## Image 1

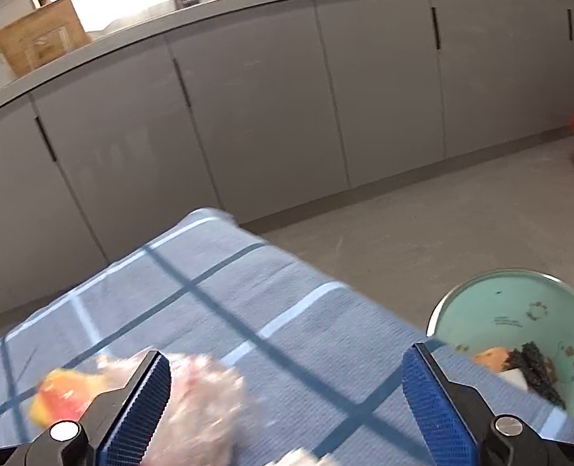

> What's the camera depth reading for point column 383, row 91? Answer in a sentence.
Relative to the camera, point column 383, row 91 sits at a depth of 45.8 inches.
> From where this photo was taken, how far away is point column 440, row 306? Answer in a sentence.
Measured from the camera, point column 440, row 306 is 15.5 inches away.
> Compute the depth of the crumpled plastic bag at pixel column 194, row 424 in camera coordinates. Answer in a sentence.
The distance from the camera to the crumpled plastic bag at pixel column 194, row 424 is 7.4 inches.
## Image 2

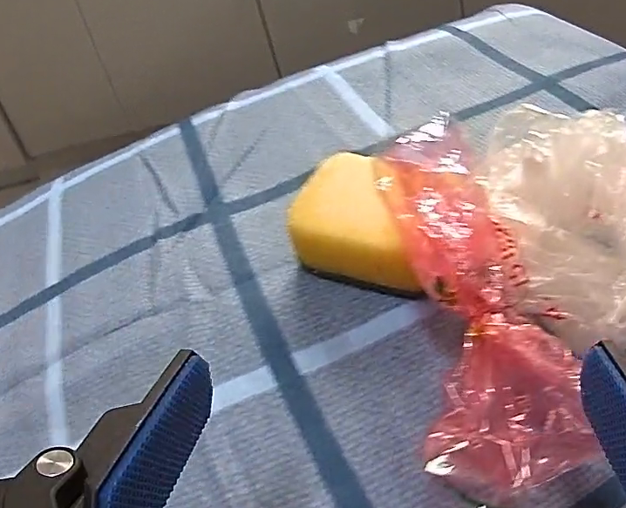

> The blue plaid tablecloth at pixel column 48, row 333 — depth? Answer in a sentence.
The z-distance from the camera to the blue plaid tablecloth at pixel column 48, row 333 is 10.0 inches.
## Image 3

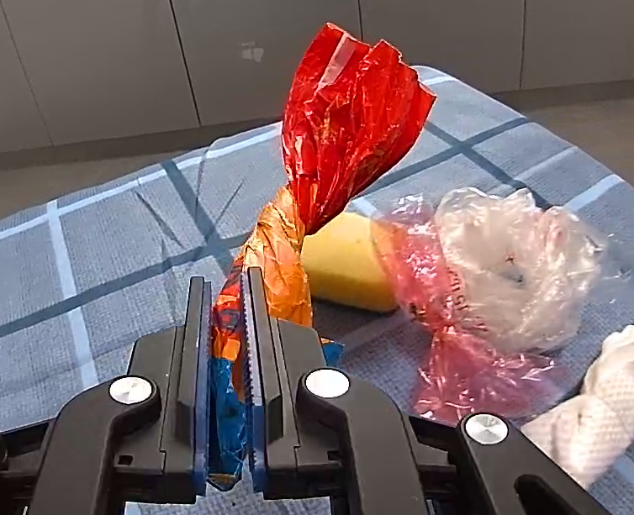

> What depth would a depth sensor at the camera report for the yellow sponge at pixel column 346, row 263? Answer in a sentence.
The camera's distance to the yellow sponge at pixel column 346, row 263 comes out to 11.5 inches.
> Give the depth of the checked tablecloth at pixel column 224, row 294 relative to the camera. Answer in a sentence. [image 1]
Seen from the camera, the checked tablecloth at pixel column 224, row 294 lies at a depth of 13.5 inches.
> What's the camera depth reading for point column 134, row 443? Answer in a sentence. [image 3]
Measured from the camera, point column 134, row 443 is 2.8 inches away.
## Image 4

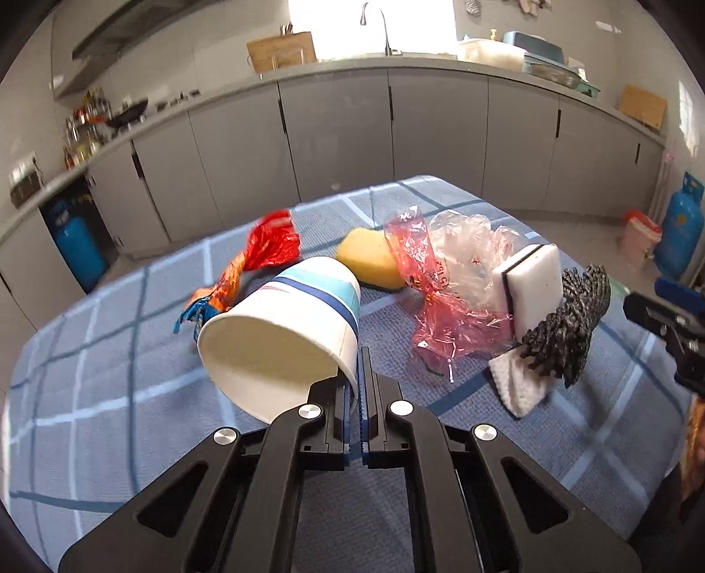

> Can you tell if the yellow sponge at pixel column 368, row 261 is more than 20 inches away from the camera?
nope
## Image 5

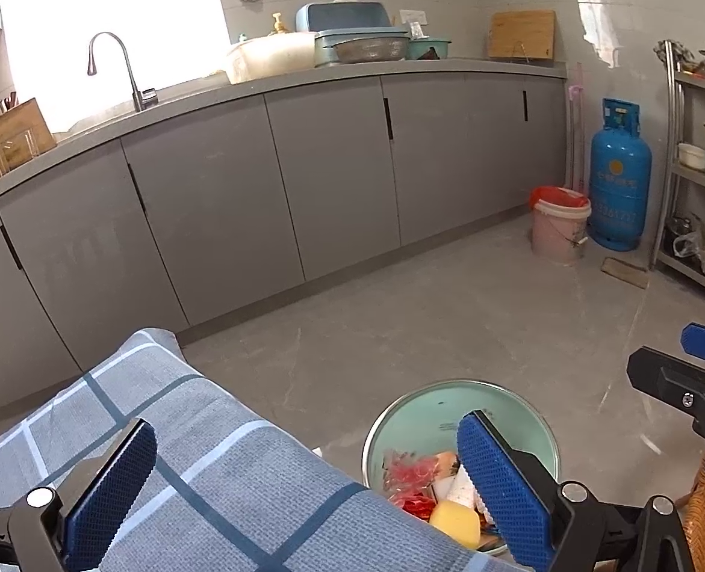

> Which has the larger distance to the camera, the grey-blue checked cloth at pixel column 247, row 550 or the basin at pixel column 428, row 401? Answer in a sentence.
Of the grey-blue checked cloth at pixel column 247, row 550 and the basin at pixel column 428, row 401, the camera is farther from the basin.
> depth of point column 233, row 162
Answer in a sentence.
The camera depth at point column 233, row 162 is 39.4 inches.
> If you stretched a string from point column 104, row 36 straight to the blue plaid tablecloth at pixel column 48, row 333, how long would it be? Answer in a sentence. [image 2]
A straight line from point column 104, row 36 to the blue plaid tablecloth at pixel column 48, row 333 would be 43.6 inches long.
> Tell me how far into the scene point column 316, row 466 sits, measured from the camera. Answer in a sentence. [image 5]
Judging by eye, point column 316, row 466 is 10.0 inches from the camera.
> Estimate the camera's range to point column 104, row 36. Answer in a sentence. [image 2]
Looking through the camera, point column 104, row 36 is about 45.1 inches away.
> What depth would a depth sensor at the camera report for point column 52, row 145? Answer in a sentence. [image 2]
The camera sees point column 52, row 145 at a depth of 54.7 inches.
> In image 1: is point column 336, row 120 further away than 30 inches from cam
yep
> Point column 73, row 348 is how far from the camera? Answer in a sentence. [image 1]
The z-distance from the camera to point column 73, row 348 is 12.5 inches.
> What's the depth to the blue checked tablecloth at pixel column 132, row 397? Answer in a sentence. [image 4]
The camera's distance to the blue checked tablecloth at pixel column 132, row 397 comes out to 7.0 inches.
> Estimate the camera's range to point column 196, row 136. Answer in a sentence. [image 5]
In camera coordinates, point column 196, row 136 has a depth of 36.0 inches.
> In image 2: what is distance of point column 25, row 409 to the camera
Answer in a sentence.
The estimated depth of point column 25, row 409 from the camera is 8.8 inches.
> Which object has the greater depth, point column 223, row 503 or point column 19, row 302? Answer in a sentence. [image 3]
Between point column 19, row 302 and point column 223, row 503, the one that lies farther from the camera is point column 19, row 302.
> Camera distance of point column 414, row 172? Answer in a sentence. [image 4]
From where the picture was taken, point column 414, row 172 is about 42.8 inches away.
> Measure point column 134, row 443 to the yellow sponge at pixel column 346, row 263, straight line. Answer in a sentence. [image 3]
The yellow sponge at pixel column 346, row 263 lies at a distance from point column 134, row 443 of about 8.9 inches.
